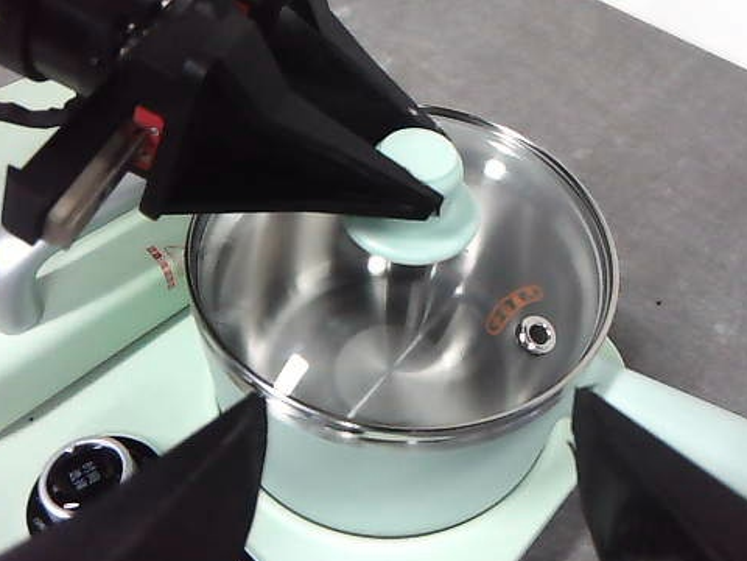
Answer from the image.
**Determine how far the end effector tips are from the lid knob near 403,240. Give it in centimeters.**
11.2

